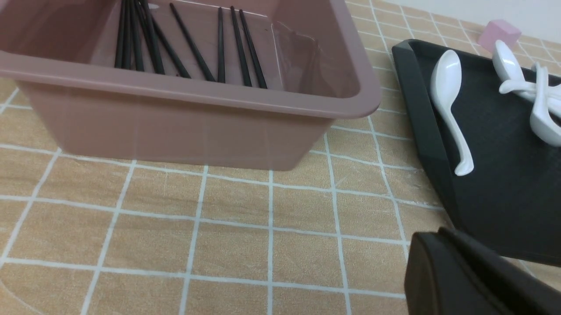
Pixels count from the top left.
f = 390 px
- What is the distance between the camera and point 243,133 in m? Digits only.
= 0.246
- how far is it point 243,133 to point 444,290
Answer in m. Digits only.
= 0.176
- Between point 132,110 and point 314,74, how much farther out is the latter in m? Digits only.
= 0.106
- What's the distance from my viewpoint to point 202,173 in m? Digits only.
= 0.279
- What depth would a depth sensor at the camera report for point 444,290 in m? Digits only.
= 0.088
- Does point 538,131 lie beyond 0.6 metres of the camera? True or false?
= False
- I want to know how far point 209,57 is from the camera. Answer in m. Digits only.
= 0.378
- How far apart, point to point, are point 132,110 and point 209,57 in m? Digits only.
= 0.175
